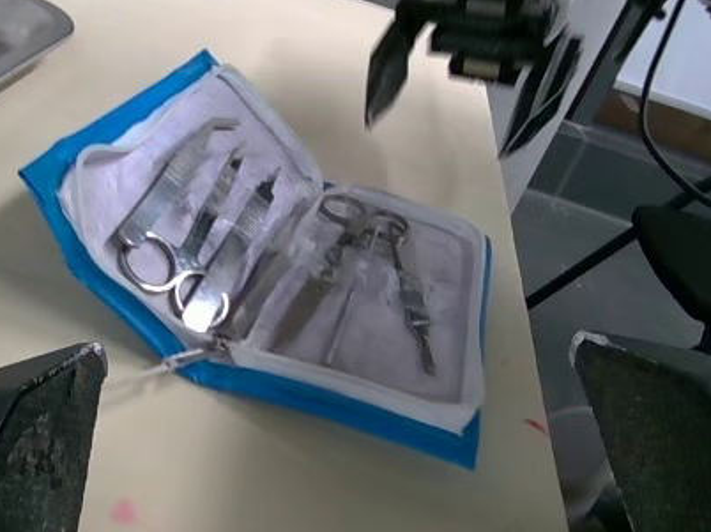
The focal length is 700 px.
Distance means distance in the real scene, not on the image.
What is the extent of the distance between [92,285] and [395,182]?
21.5 cm

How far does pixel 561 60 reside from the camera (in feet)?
1.236

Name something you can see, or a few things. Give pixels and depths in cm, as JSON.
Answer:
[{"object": "instruments", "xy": [328, 273], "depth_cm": 29.1}]

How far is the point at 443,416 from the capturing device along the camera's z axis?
0.227 metres

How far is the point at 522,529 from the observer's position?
216 mm

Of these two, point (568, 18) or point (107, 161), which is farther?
point (568, 18)

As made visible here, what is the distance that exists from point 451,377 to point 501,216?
16.5 cm

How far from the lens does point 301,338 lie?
0.252m

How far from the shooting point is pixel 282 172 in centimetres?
32.8

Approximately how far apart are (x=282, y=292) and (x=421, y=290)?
0.064 m

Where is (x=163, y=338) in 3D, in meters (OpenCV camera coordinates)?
(-0.062, 0.024, 0.221)

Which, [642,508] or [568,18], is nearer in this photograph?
[642,508]

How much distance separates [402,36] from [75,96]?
178mm

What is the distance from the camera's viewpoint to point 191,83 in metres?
0.300

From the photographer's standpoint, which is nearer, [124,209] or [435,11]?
[124,209]

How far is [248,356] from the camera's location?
0.230m

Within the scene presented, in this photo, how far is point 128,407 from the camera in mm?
203

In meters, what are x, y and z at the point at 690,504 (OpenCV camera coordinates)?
(0.036, 0.026, 0.079)
